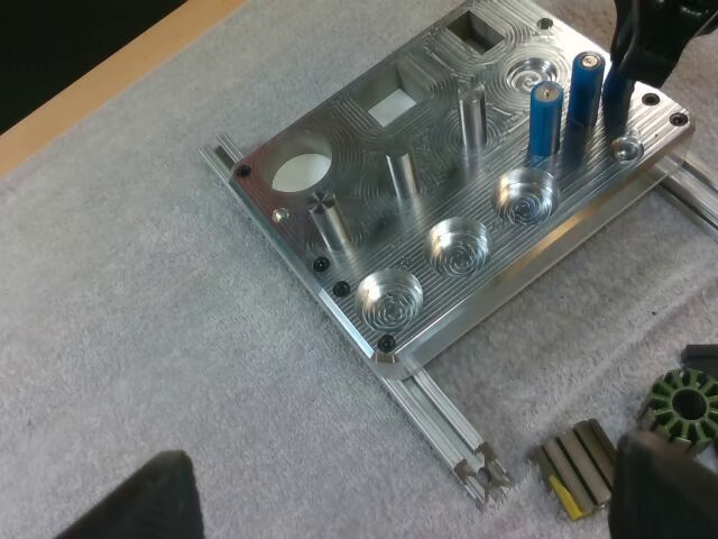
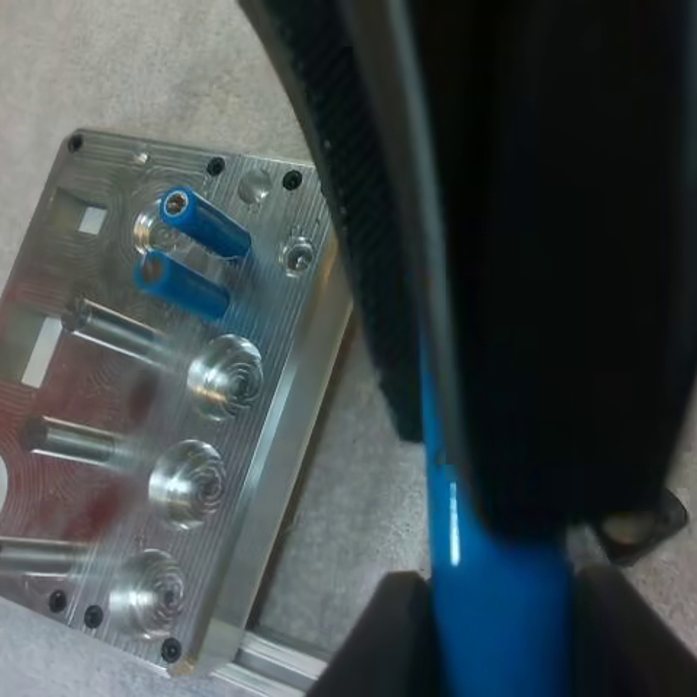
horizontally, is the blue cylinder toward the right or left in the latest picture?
left
